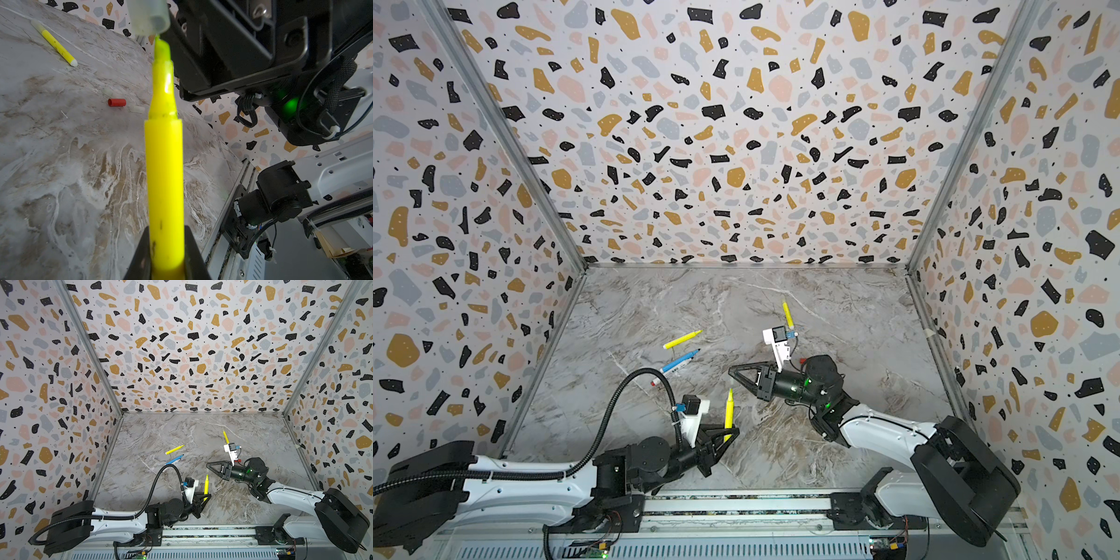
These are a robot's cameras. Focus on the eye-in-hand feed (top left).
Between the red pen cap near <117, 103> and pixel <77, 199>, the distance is 21 cm.
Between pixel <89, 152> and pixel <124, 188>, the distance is 8 cm.
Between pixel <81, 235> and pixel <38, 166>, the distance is 10 cm.
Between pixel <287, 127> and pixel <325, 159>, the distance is 18 cm.
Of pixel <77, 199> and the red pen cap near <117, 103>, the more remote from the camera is the red pen cap near <117, 103>.
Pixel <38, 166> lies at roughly 18 cm from the camera.
